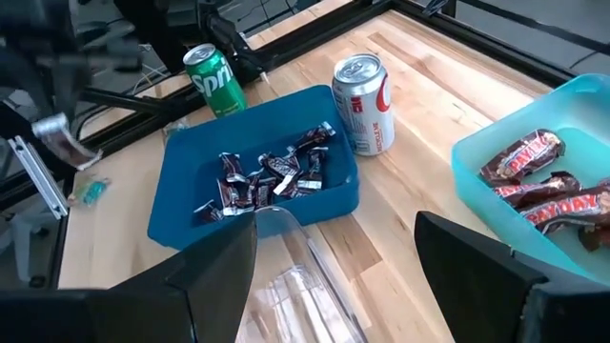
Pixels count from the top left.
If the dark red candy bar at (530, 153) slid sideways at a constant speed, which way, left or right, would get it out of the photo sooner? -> right
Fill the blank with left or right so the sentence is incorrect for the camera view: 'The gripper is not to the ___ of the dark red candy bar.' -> left
